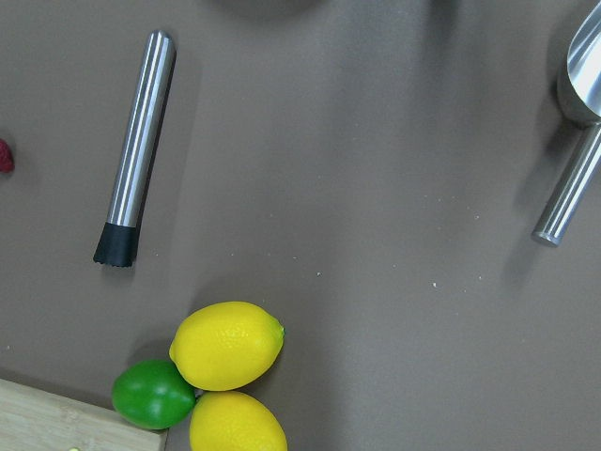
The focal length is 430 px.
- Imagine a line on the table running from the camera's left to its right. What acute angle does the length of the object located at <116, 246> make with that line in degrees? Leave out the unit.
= 77
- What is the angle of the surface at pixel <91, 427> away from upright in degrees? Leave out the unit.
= 88
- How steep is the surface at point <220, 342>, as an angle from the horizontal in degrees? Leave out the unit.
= 11
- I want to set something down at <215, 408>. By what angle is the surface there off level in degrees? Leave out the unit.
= 50
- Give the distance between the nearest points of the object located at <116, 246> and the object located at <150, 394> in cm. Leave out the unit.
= 8
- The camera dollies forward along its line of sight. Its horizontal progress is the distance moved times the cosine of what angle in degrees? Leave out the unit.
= 84
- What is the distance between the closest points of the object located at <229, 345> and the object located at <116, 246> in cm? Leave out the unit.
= 7
